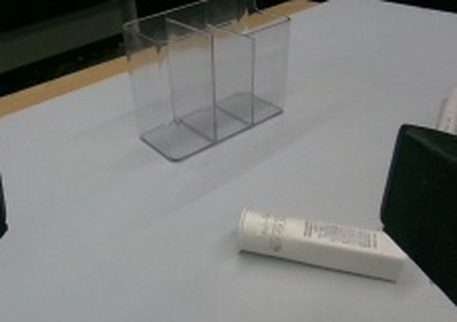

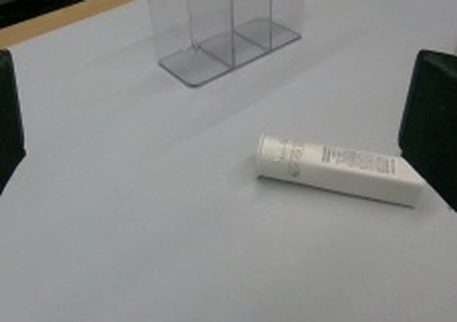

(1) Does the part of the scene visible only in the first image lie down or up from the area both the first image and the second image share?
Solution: up
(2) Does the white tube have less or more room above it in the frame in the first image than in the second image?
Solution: more
